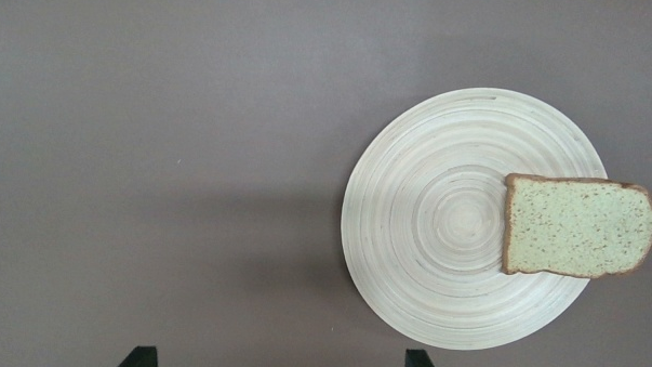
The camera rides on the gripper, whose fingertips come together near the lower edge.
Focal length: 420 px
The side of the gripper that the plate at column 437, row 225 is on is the right.
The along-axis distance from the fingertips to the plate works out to 13.1 inches.
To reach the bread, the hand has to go right.
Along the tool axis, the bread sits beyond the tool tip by 11.4 inches.
